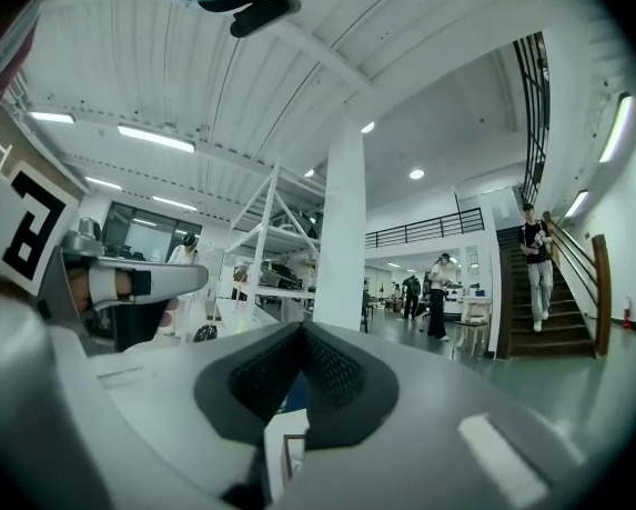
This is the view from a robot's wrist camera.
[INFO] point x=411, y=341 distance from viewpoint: 256 cm
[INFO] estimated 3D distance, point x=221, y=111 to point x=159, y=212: 501 cm
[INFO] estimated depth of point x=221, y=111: 142 cm
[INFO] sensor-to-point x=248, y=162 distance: 229 cm
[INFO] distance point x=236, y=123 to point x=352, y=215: 193 cm
